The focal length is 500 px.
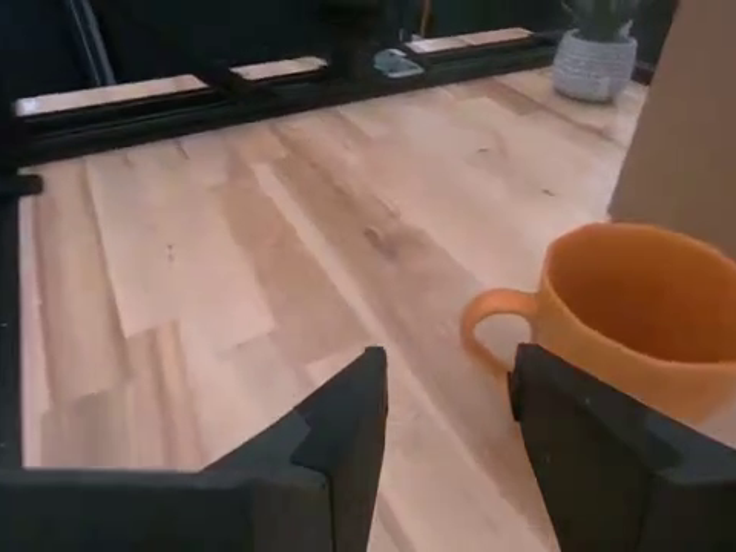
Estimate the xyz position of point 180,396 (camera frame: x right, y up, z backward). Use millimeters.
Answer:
(-102, -66, -278)

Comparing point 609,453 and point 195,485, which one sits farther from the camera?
point 609,453

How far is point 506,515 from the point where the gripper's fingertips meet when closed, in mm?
151

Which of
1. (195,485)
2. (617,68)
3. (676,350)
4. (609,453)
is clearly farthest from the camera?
(617,68)

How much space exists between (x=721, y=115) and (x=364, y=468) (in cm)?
35.8

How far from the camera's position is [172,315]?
32.8cm

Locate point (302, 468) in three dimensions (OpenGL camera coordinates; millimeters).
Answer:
(-7, -22, -58)

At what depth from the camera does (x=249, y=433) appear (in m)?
0.259

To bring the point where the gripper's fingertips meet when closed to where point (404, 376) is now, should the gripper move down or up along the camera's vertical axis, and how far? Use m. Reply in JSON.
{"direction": "down", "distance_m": 0.038}

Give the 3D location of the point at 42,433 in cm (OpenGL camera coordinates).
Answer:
(-16.6, -8.0, -26.4)

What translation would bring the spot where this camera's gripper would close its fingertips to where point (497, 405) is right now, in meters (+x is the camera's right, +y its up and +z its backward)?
(0.052, -0.051, -0.158)

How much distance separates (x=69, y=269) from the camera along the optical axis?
36.7 cm

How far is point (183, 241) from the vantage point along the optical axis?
38.8 centimetres

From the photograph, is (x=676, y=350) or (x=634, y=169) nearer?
(x=676, y=350)

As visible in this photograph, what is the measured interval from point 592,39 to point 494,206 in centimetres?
29.7

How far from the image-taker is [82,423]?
0.267 metres

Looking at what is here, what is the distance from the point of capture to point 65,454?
25.4cm

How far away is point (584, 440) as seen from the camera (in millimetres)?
72

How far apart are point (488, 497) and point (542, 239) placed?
8.53 inches

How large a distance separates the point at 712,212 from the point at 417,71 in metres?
0.397

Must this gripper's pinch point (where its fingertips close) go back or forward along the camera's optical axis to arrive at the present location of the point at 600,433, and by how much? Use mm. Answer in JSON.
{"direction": "back", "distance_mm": 41}

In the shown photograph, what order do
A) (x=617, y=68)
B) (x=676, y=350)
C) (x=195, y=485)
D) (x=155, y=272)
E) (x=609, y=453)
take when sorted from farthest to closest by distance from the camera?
(x=617, y=68)
(x=155, y=272)
(x=676, y=350)
(x=609, y=453)
(x=195, y=485)

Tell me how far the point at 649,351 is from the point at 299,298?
0.693 ft

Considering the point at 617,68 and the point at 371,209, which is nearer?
the point at 371,209

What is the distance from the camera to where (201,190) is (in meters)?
0.446

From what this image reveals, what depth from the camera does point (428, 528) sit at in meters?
0.218

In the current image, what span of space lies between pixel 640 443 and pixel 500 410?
212 millimetres
